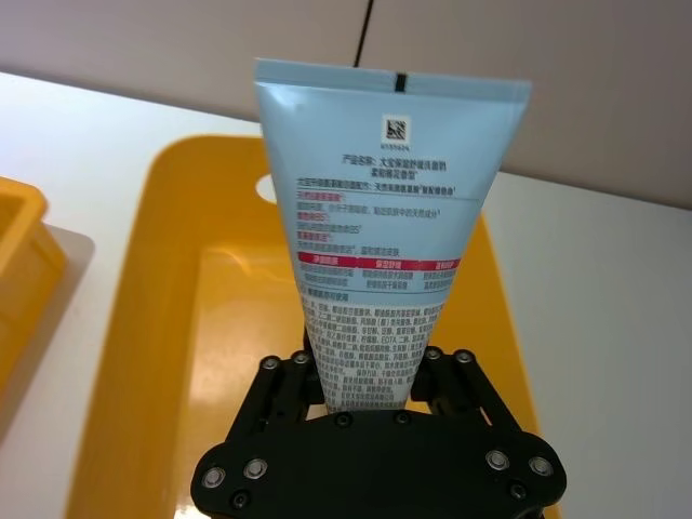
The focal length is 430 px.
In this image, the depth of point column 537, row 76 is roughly 0.367 m.
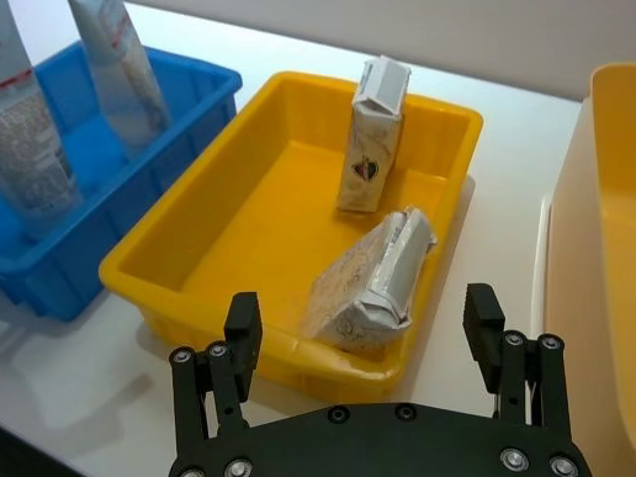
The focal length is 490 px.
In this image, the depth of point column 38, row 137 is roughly 0.330 m.
